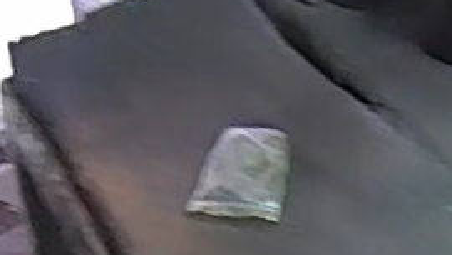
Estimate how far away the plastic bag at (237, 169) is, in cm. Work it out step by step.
Endpoints: (198, 174), (289, 174)
Real span ≈ 8.0 cm
Span in pixels = 289 - 198 = 91 px
Focal length ≈ 1010 px
Depth = focal length × real span / span in pixels = 1010 × 8.0 / 91 = 88.8 cm
